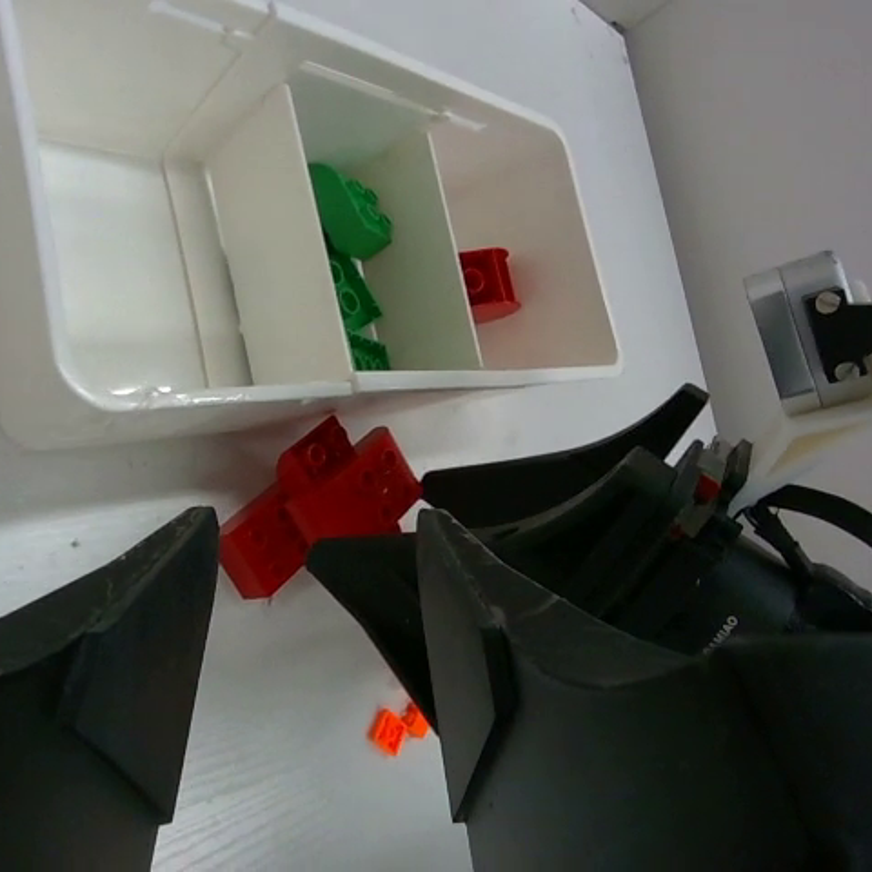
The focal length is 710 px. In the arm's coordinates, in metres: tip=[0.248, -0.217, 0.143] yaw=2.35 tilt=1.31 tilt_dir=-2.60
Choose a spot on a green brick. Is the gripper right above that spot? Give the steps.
Green brick: at (356, 227)
Where the gripper would land: (79, 592)
Gap right in the image ≈ 0.096 m
Gap up in the image ≈ 0.174 m
Image right, in the arm's axes = (cos(yaw), sin(yaw)) = (cos(2.35), sin(2.35)) = (-0.703, 0.711)
Image up, in the arm's axes = (-sin(yaw), cos(yaw)) = (-0.711, -0.703)
Move = gap right * image right + gap up * image up = 0.096 * (-0.703, 0.711) + 0.174 * (-0.711, -0.703) = (-0.191, -0.054) m
Goal = tip + move = (0.248, -0.217) + (-0.191, -0.054) = (0.057, -0.271) m
Distance to move = sqrt((-0.191)^2 + (-0.054)^2) = 0.198 m
Lined up (within 0.02 m)? 0.198 >= 0.02, so no
